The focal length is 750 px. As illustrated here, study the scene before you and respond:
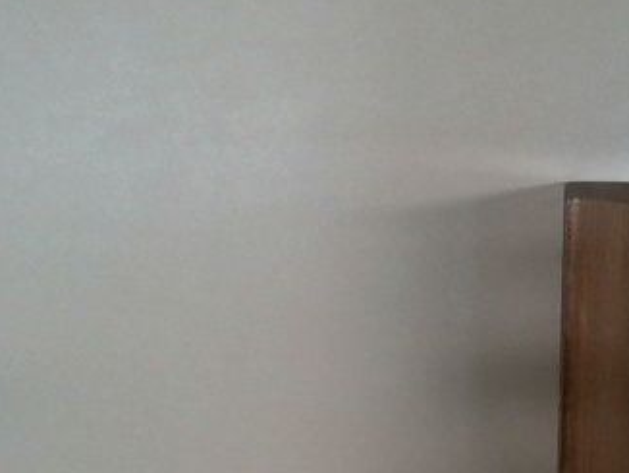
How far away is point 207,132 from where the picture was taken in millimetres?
594

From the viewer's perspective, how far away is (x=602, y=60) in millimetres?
560

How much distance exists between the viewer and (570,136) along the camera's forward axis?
1.856 feet

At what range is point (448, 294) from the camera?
0.583 metres

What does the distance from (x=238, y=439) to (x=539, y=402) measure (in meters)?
0.247

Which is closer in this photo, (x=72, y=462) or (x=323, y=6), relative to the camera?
(x=323, y=6)

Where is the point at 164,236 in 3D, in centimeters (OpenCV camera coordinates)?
(-11.2, 0.2, 60.2)

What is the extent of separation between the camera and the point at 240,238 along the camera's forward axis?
1.957 ft

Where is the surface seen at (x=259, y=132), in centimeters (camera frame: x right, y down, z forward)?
(-3.9, -7.7, 59.0)

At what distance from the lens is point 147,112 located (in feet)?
1.958

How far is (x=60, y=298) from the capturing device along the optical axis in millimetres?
613

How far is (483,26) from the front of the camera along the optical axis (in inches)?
22.34

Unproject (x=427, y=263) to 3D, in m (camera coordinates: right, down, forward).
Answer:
(0.089, 0.021, 0.583)

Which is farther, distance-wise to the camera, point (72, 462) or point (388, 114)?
point (72, 462)

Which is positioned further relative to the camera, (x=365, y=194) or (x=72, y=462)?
(x=72, y=462)

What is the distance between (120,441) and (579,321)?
0.375 m

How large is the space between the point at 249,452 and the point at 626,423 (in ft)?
1.038

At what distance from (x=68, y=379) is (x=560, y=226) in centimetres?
40.7

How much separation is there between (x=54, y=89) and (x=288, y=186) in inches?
7.21

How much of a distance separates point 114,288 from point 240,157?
0.464 ft

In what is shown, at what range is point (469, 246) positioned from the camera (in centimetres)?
57.9
